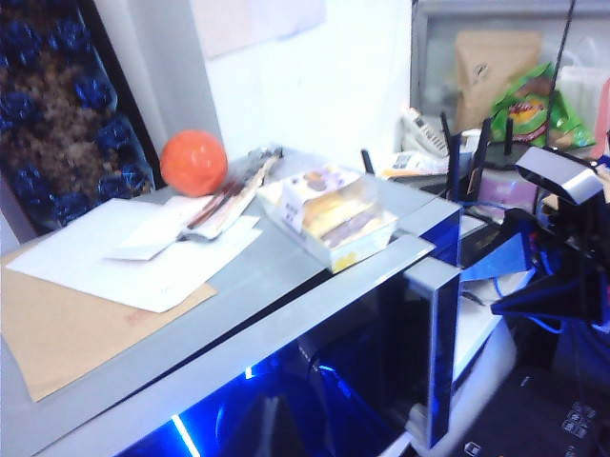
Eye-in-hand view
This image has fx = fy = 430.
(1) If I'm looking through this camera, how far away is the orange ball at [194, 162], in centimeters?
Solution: Somewhere near 48.5 cm.
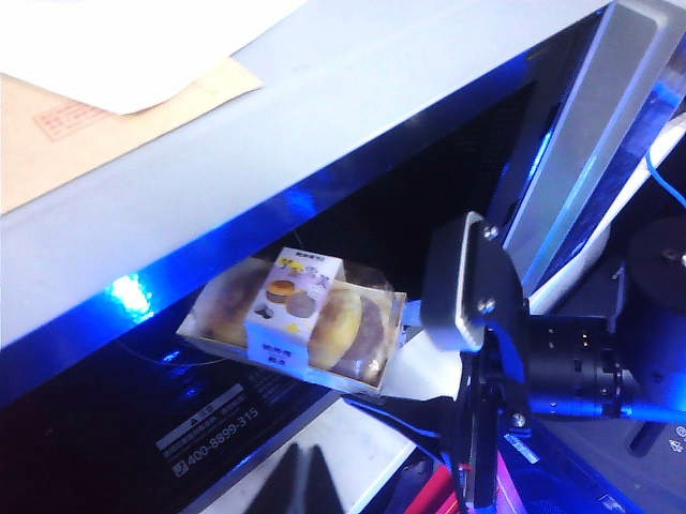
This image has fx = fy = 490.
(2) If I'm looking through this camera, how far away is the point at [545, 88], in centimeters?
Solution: Somewhere near 23.9 cm.
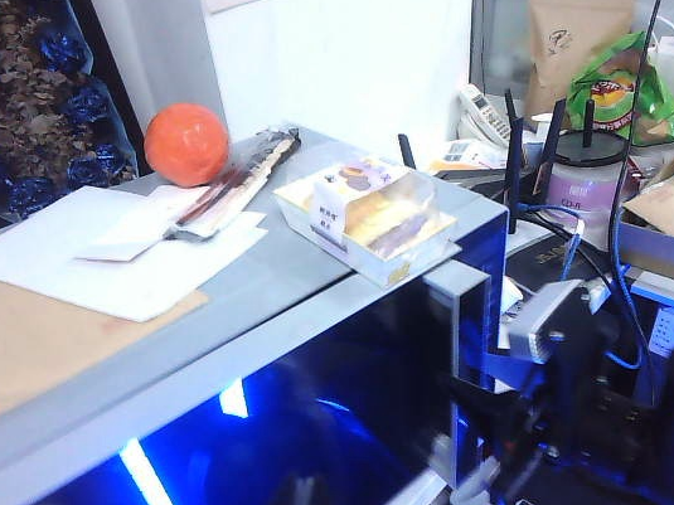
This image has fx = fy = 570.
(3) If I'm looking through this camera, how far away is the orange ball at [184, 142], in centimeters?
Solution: Somewhere near 53.1 cm.
